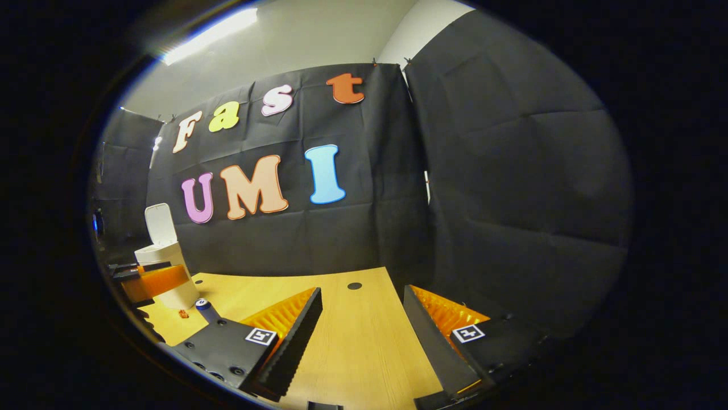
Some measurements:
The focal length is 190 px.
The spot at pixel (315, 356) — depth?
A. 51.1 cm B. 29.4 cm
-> B.
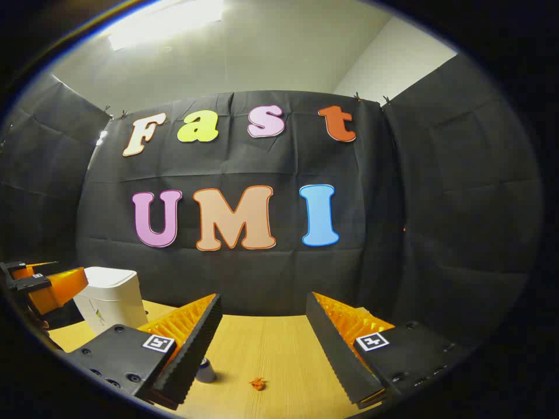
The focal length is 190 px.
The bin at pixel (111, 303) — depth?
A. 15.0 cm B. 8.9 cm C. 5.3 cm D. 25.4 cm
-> D.
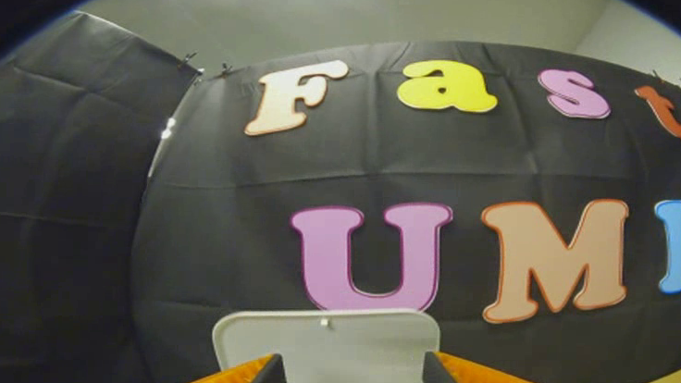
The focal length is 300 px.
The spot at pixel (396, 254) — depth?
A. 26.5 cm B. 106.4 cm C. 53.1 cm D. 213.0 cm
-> C.
